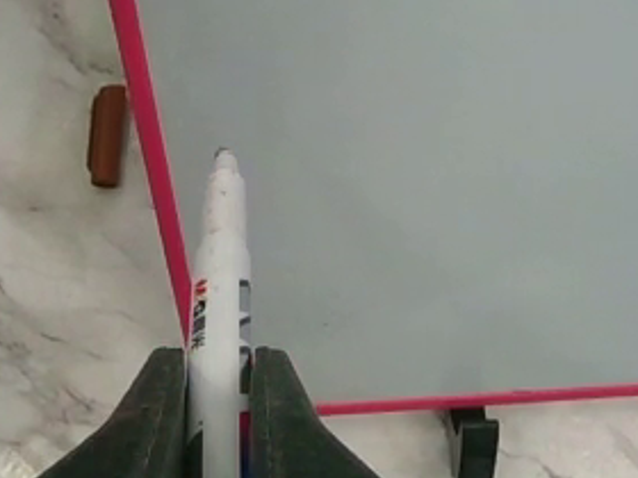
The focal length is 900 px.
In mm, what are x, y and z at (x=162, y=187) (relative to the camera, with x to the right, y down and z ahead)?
(-44, -14, 249)

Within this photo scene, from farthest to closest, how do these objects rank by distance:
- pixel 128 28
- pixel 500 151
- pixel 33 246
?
pixel 33 246
pixel 500 151
pixel 128 28

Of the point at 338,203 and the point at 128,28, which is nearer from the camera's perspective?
the point at 128,28

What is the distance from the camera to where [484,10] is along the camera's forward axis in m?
0.215

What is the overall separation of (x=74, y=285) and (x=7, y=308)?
29 millimetres

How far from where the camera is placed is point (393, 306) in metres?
0.295

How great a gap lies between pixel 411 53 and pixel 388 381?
142 millimetres

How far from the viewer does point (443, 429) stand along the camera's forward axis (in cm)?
34.5

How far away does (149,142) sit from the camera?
0.237 m

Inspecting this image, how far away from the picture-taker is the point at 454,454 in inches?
13.23

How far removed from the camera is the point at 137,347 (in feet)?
1.155

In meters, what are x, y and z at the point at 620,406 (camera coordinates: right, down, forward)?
(0.114, 0.064, 0.346)

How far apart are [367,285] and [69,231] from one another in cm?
14.1

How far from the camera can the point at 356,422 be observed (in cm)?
34.6

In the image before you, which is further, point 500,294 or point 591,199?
point 500,294

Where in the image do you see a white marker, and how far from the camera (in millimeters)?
(217, 276), 149 millimeters

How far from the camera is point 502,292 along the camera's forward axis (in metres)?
0.294

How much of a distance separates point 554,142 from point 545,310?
0.075m
